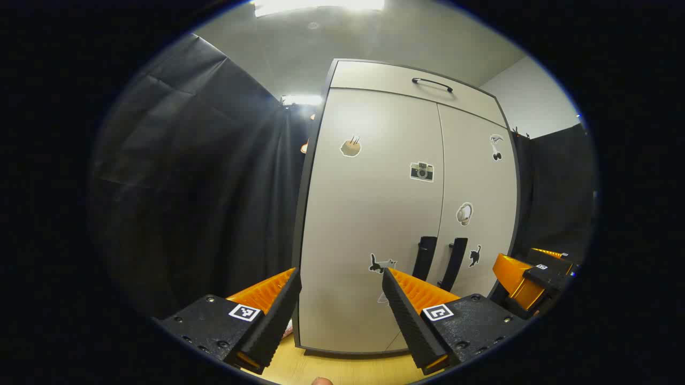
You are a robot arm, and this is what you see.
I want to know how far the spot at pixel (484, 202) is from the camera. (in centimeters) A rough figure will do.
27 cm

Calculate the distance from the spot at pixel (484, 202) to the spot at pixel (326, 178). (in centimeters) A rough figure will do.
33 cm

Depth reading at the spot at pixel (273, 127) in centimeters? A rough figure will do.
89 cm

